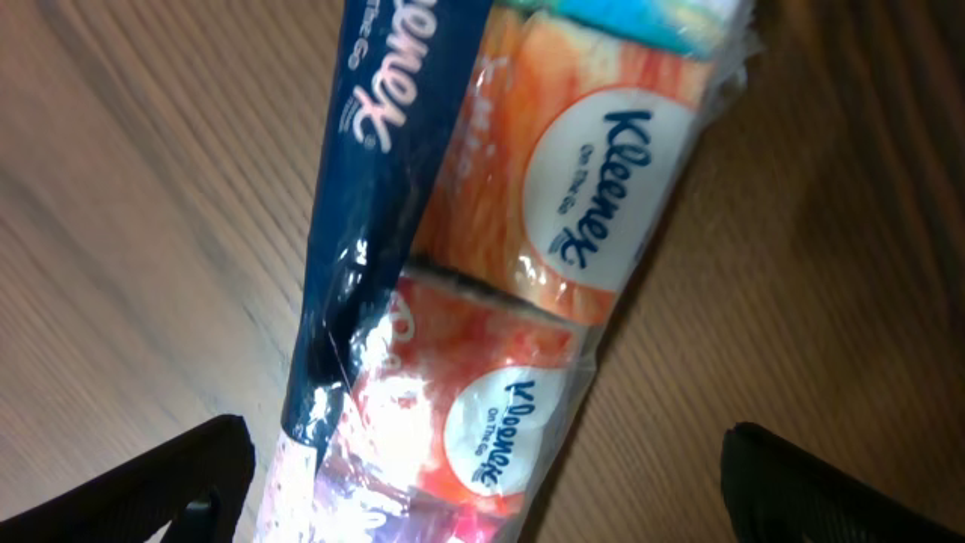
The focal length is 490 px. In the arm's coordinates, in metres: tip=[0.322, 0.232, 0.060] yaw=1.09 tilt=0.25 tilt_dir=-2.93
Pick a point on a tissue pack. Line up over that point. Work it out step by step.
Tissue pack: at (498, 258)
Going straight down, the gripper lands at: (495, 400)
Error right in the picture ≈ 0.000 m
Error up in the picture ≈ 0.034 m
Picture right, in the arm's axes = (cos(yaw), sin(yaw)) = (cos(1.09), sin(1.09)) = (0.462, 0.887)
Picture up, in the arm's axes = (-sin(yaw), cos(yaw)) = (-0.887, 0.462)
Move = error right × picture right + error up × picture up = 0.000 × (0.462, 0.887) + 0.034 × (-0.887, 0.462) = (-0.030, 0.016) m
Target = tip + move = (0.322, 0.232) + (-0.030, 0.016) = (0.292, 0.248) m
Distance to move = √((-0.030)² + 0.016²) = 0.034 m
Lined up already (within 0.02 m)? 0.034 ≥ 0.02, so no
